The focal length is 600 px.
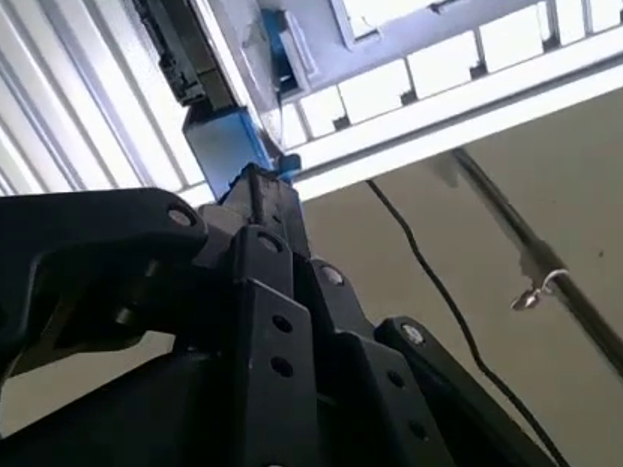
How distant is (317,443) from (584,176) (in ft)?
4.678

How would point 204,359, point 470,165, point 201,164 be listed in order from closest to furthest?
point 204,359 → point 201,164 → point 470,165

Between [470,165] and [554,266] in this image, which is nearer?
[554,266]

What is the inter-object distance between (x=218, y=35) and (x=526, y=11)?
0.716 ft

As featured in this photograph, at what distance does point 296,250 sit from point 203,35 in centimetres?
6.9

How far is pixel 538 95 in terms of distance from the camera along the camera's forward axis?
34.6 centimetres

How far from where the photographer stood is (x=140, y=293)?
10.4cm

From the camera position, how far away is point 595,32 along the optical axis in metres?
0.332

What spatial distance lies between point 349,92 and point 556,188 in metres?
1.160

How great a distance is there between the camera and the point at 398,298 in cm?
150.0

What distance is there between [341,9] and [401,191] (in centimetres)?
105.5

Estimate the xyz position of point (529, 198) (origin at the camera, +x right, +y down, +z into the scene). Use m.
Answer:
(0.480, -0.077, 1.384)

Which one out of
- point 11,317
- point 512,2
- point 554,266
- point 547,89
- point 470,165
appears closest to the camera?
point 11,317

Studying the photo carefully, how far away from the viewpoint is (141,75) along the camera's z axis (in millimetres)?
320

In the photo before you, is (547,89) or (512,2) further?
(547,89)

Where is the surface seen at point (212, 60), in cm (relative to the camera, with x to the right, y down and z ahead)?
(-2.8, -4.8, 16.3)

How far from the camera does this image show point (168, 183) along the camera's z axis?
359 mm

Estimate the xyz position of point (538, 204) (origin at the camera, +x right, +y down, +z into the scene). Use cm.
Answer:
(50.3, -6.4, 139.4)

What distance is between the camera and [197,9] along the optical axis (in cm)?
15.7

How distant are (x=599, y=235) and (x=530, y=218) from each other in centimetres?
17.9

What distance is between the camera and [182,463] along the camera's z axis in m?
0.072

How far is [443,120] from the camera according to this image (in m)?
0.353

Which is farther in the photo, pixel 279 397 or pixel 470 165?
pixel 470 165
